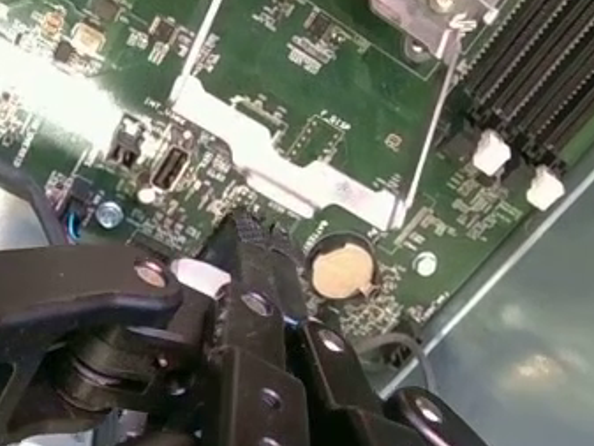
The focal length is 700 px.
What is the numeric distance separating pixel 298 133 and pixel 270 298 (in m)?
0.086

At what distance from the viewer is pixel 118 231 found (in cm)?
21.1

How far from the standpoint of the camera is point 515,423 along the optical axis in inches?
7.55

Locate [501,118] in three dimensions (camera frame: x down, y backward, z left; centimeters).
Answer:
(-2.8, -20.6, -5.5)

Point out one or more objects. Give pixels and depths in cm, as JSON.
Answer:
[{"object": "cpu cover", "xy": [249, 141], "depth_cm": 20.4}]

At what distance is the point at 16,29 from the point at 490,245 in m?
0.155

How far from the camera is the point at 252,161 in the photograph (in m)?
0.207

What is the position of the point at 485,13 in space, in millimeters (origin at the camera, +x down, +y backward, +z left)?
(-53, -194, -47)

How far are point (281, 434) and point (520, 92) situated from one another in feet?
0.490

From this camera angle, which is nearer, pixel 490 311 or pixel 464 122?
pixel 464 122

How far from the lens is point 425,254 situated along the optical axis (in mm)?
230

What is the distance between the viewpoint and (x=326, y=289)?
224 millimetres

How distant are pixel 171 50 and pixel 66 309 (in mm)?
113

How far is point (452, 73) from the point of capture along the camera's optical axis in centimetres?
20.3

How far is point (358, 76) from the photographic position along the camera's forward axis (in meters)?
0.200

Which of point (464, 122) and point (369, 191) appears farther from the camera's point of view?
point (369, 191)

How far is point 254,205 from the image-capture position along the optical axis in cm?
21.4

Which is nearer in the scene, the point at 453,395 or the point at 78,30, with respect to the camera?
the point at 78,30
